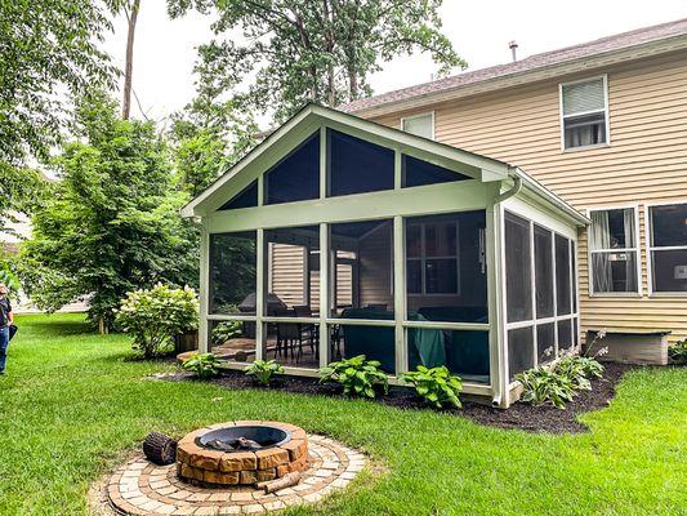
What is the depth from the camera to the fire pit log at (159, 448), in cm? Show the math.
Edge pixels: (142, 448), (176, 448)
Physical size parallel to the image plane ≈ 26.5 cm
Size in pixels = 176 - 142 = 34 px
Focal length ≈ 480 px
Distance from the camera = focal length * physical size / size in pixels = 480 * 26.5 / 34 = 374.1 cm
